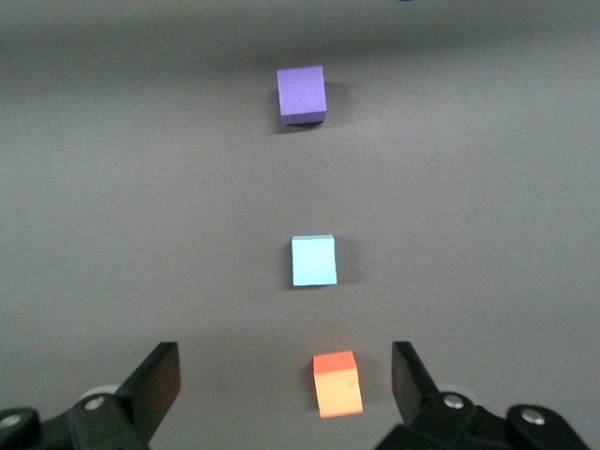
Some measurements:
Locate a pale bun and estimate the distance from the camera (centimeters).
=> No pale bun visible.
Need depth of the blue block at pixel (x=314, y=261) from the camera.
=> 51.2 centimeters.
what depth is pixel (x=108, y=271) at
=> 55.3 centimeters.
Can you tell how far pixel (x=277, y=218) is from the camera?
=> 54.6 centimeters.
